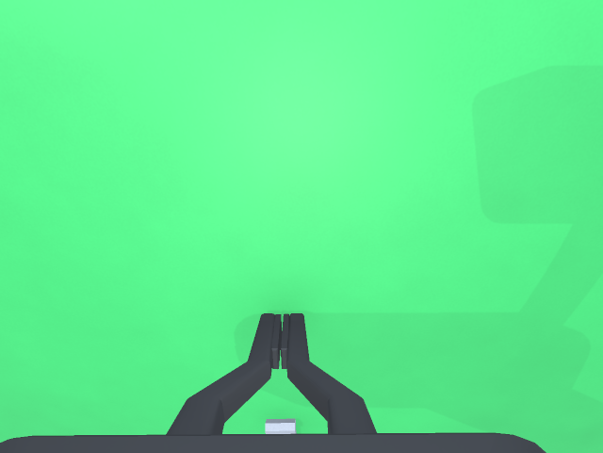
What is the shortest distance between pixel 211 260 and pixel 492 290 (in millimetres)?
115

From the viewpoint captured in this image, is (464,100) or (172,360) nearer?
(464,100)

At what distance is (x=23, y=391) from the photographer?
0.583 ft

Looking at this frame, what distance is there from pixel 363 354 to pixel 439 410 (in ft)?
0.214

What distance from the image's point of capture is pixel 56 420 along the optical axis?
0.631 ft

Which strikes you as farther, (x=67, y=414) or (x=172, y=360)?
(x=67, y=414)

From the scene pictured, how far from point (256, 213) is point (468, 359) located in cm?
12.5

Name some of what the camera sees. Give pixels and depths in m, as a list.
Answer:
- hex key (280, 427): 0.182 m

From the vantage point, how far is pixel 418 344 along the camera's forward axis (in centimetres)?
15.2

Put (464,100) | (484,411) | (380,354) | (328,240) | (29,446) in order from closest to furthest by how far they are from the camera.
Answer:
(29,446) → (464,100) → (328,240) → (380,354) → (484,411)

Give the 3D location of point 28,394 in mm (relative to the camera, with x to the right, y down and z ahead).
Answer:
(-151, 93, 179)

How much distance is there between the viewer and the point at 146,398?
17.9 centimetres

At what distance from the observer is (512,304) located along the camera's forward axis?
0.137 meters

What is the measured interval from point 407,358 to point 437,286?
1.80 inches

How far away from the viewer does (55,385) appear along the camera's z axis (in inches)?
6.86

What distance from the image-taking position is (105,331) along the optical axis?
0.151 m

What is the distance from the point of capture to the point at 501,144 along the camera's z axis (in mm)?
103

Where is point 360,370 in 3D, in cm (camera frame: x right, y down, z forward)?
(3.0, 7.2, 16.2)
